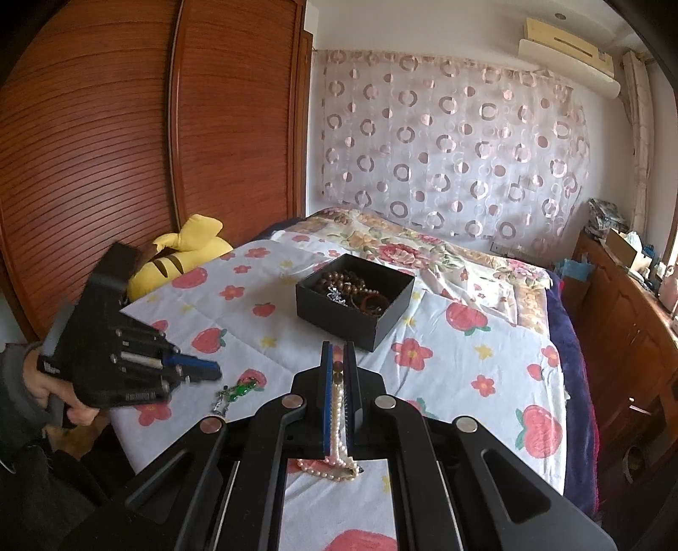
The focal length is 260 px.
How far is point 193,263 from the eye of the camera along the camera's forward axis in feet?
2.322

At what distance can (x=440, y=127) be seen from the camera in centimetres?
160.2

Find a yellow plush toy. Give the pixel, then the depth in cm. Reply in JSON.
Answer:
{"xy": [187, 254], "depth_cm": 70.7}

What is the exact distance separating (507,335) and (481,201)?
1.774m

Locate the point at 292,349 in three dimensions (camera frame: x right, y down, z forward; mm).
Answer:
(-57, 81, 322)

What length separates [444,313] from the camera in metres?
0.400

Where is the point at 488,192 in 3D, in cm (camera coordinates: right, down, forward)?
(115.9, -71.6, 167.0)

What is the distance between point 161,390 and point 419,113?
7.118ft

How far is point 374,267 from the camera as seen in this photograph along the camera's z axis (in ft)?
1.342

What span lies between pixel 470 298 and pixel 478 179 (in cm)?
128.1

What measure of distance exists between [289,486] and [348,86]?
7.944 ft

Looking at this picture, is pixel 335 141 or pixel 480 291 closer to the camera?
pixel 480 291

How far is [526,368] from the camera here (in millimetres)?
293

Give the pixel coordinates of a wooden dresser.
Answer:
[627, 322]

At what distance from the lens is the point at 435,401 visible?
26.0 cm

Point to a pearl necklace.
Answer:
(337, 428)

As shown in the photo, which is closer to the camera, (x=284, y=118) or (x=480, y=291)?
(x=480, y=291)

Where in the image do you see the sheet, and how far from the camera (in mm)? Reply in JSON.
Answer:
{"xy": [282, 353], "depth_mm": 315}

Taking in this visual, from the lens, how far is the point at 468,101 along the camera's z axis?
1.389 meters

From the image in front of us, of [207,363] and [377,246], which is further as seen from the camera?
[377,246]

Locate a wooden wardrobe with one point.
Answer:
[127,148]

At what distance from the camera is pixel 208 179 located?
34.77 inches
